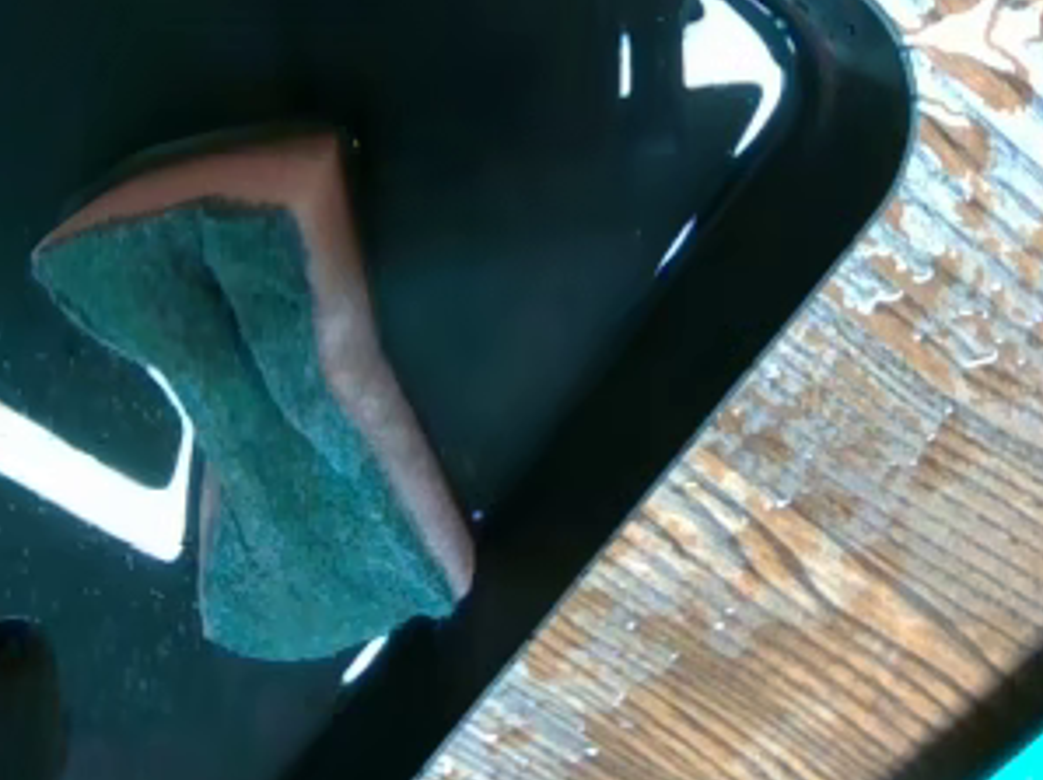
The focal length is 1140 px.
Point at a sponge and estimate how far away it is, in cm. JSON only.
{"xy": [281, 438], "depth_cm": 19.5}
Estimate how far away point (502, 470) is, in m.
0.233
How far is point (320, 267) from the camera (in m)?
0.186
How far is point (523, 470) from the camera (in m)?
0.233
